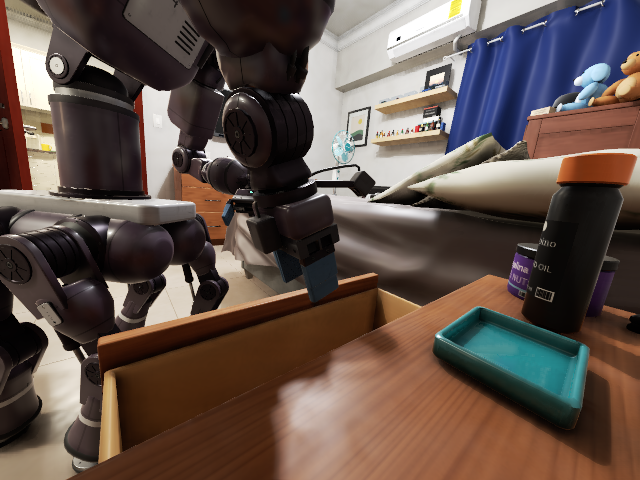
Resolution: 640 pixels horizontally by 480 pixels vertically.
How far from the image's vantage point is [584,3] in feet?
5.761

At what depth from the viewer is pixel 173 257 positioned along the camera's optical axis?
25.77 inches

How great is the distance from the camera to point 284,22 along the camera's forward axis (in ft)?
0.535

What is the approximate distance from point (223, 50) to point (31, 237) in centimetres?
48.9

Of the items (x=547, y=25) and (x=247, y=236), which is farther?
(x=547, y=25)

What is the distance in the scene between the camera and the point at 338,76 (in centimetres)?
346.8

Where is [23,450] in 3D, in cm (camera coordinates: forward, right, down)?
(56.4, -70.2, 49.9)

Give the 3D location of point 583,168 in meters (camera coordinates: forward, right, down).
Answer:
(0.218, 0.241, -0.065)

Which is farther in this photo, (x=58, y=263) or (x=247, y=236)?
(x=247, y=236)

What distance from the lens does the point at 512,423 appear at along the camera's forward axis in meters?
0.135

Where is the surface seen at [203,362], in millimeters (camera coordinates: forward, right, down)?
(326, -160, 168)

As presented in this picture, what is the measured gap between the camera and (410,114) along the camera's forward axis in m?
2.863

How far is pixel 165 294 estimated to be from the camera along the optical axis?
4.546 feet

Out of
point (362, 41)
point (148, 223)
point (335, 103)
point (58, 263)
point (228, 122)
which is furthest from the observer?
point (335, 103)

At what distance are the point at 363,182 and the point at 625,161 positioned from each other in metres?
0.226

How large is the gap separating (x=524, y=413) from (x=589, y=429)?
32 mm

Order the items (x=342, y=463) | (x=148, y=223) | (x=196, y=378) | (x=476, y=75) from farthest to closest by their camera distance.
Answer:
(x=476, y=75)
(x=148, y=223)
(x=196, y=378)
(x=342, y=463)

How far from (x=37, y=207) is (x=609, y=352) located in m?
0.983

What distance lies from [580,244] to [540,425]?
0.178 m

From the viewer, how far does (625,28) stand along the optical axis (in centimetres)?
155.5

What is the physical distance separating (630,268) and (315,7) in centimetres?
57.2

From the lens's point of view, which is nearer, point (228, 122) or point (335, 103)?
point (228, 122)

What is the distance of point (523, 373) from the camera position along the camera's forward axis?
16.9 centimetres
